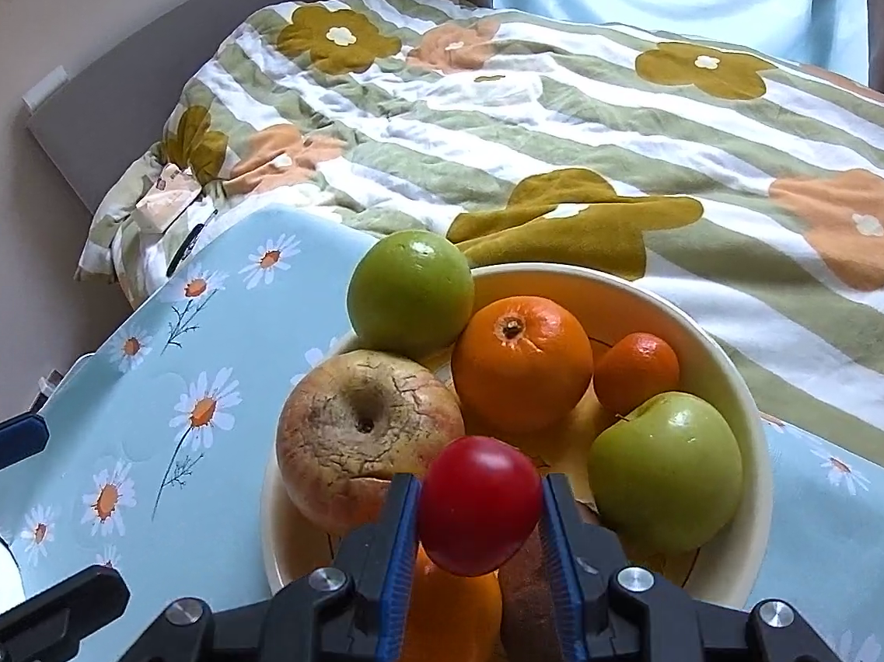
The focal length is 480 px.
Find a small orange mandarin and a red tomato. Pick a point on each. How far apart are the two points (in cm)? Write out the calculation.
Small orange mandarin: pixel (523, 359), depth ~ 17.8 cm
Red tomato: pixel (480, 503), depth ~ 11.0 cm
Difference in the image plane ~ 3.9 cm
Depth difference = 17.8 - 11.0 = 6.8 cm
Total distance = sqrt(difference in the image plane**2 + depth difference**2) = sqrt(3.9**2 + 6.8**2) = 7.8 cm
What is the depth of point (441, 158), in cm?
70.1
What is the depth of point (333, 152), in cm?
81.0
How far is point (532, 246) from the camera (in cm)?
51.8
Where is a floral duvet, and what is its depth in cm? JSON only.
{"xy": [882, 289], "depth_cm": 39.4}
